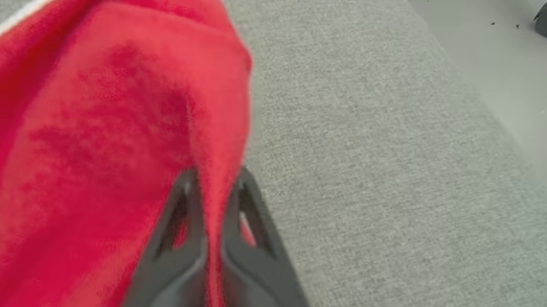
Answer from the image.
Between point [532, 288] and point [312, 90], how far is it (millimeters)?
About 118 mm.
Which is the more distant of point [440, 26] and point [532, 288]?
Point [440, 26].
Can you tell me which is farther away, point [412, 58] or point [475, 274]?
Point [412, 58].
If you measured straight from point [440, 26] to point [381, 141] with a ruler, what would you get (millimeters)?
About 626 mm.
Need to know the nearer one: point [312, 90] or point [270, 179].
Point [270, 179].
